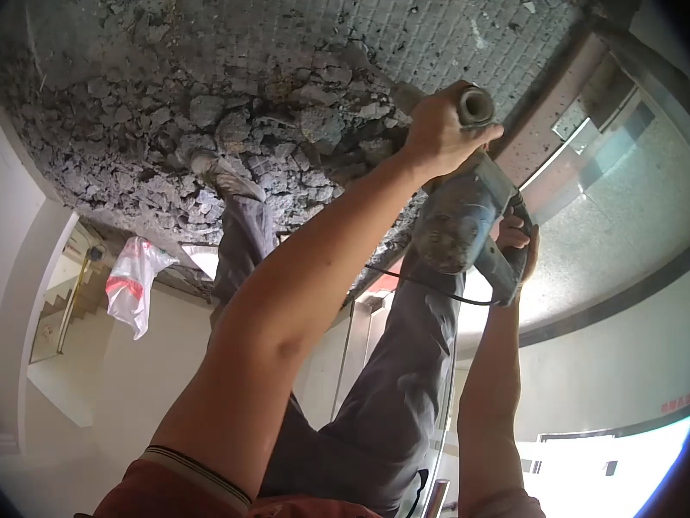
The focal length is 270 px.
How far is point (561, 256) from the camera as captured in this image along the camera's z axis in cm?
84.1

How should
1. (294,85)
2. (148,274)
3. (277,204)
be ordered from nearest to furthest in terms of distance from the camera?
(294,85) → (277,204) → (148,274)

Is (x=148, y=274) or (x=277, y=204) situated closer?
(x=277, y=204)

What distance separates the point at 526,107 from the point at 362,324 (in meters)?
1.310

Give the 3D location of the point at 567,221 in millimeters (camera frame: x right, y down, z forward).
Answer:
(769, -115, 659)

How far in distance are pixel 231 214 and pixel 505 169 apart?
2.287 feet

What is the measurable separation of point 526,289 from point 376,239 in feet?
4.285

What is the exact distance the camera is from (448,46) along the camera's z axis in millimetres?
339

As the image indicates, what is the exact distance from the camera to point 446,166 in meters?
0.255

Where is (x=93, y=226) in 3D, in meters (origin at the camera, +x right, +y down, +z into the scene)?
(-2.062, -0.241, 1.424)

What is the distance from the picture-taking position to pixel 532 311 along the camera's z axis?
1.409m

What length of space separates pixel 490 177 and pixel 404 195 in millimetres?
184

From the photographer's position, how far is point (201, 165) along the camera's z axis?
62.7 cm

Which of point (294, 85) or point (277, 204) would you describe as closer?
point (294, 85)

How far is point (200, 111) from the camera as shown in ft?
1.663

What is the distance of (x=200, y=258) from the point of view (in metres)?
1.367

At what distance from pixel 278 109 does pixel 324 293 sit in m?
0.512

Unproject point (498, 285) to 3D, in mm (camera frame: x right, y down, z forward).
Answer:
(231, 41, 348)

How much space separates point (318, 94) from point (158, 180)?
71.9 centimetres

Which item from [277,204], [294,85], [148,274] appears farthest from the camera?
[148,274]

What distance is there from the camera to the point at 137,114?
20.69 inches

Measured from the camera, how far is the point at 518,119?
41.8 centimetres
